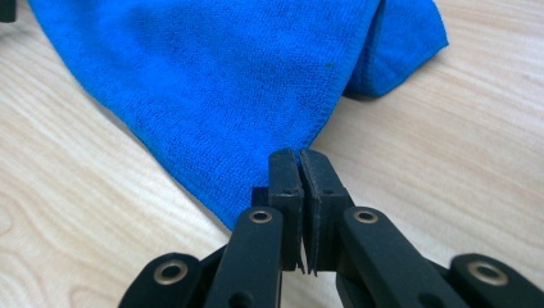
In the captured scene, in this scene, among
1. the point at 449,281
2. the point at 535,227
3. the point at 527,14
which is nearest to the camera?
the point at 449,281

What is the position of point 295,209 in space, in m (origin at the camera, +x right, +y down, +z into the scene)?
(0.007, 0.015, 0.075)

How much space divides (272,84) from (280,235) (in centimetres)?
9.5

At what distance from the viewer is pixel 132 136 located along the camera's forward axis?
6.57 inches

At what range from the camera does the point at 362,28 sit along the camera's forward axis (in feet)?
0.375

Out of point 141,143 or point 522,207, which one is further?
point 141,143

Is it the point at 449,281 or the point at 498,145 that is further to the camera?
the point at 498,145

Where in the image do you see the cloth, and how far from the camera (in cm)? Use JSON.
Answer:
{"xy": [223, 82], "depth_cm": 16.3}

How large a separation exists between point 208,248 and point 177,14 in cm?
14.2

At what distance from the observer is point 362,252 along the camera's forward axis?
0.058 meters

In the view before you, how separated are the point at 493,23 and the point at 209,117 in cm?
19.6

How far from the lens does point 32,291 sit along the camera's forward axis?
0.128 meters

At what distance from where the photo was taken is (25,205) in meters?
0.150

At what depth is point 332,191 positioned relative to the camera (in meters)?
0.075

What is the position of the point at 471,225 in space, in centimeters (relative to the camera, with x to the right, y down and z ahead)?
(9.0, 3.2, 12.4)

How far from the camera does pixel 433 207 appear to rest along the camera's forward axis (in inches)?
5.10

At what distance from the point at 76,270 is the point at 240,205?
9.0cm

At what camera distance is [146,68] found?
18.2 cm
